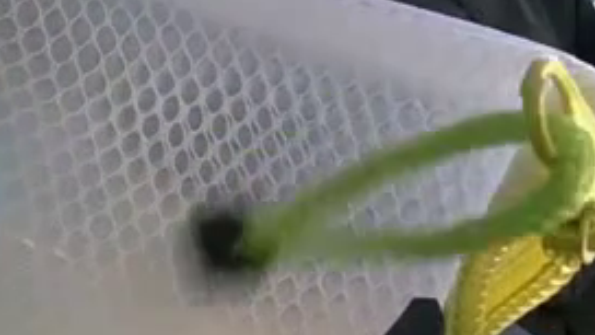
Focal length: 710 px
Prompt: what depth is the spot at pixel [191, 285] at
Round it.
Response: 7 in

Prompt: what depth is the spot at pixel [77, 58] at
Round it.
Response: 7 in

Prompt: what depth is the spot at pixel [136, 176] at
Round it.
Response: 7 in

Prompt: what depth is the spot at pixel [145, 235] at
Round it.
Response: 7 in

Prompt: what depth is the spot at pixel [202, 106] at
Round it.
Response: 8 in

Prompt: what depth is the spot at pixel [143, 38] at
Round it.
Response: 8 in

